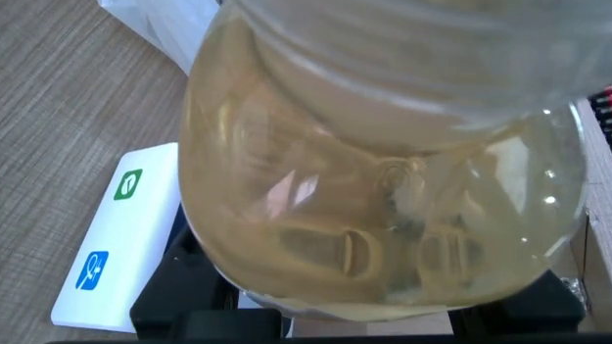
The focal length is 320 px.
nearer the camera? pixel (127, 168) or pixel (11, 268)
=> Pixel (11, 268)
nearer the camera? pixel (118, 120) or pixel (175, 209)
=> Pixel (175, 209)
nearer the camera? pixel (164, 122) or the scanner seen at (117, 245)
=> The scanner seen at (117, 245)
